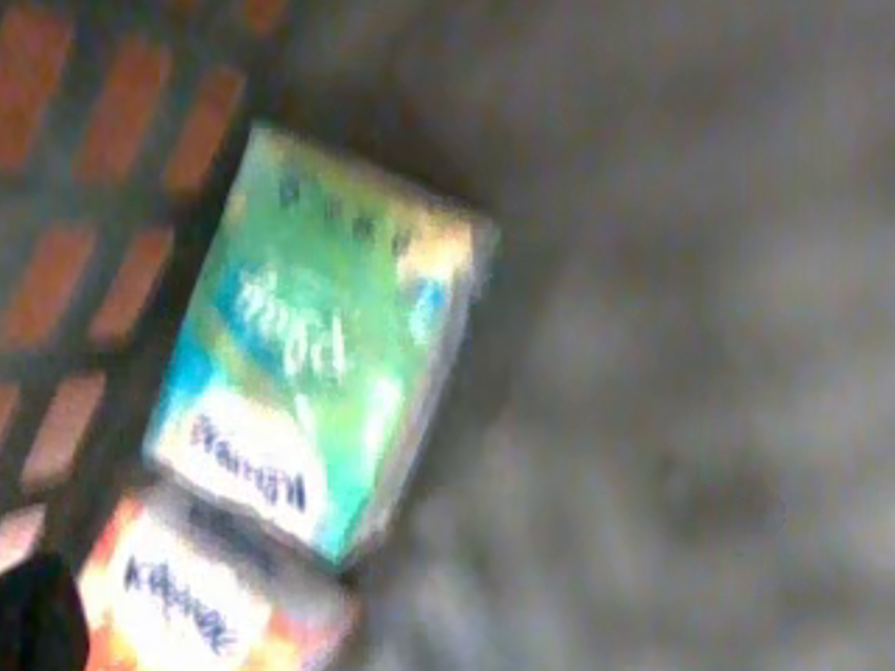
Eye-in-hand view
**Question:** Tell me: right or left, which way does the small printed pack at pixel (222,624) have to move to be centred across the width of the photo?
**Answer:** Right.

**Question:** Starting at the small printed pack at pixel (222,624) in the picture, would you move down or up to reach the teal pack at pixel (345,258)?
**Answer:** Up.

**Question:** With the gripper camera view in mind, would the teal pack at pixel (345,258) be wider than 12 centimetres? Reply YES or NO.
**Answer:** NO.

